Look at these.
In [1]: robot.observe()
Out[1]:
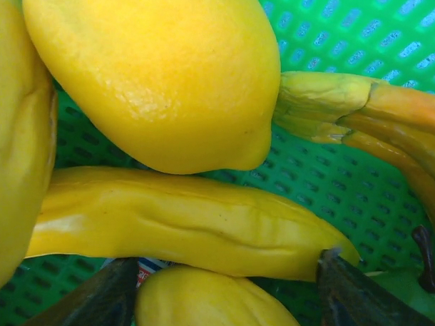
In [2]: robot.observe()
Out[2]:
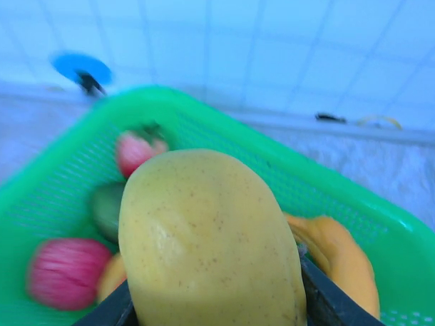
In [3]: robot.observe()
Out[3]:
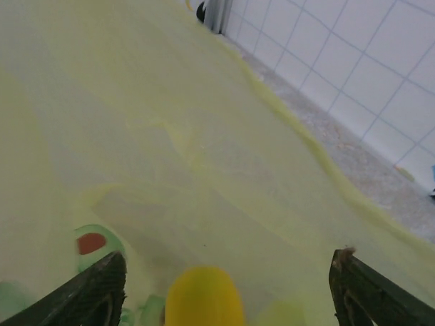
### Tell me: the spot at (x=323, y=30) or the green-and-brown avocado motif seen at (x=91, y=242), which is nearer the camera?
the green-and-brown avocado motif seen at (x=91, y=242)

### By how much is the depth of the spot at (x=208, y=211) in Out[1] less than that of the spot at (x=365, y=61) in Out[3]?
35.5cm

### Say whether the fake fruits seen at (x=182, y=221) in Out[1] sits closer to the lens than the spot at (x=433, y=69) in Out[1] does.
yes

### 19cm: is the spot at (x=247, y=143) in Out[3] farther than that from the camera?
yes

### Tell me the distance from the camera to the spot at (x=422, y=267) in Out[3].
~31.4cm

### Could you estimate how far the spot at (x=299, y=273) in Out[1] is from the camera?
~9.3cm

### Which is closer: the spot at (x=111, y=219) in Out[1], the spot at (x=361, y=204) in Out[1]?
the spot at (x=111, y=219) in Out[1]

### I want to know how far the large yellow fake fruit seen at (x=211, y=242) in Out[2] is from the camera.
~6.6cm

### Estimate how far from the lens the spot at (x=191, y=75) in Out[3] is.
~48.4cm

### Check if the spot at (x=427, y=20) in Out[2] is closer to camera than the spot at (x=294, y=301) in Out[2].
no

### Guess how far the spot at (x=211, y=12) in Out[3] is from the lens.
~63.5cm

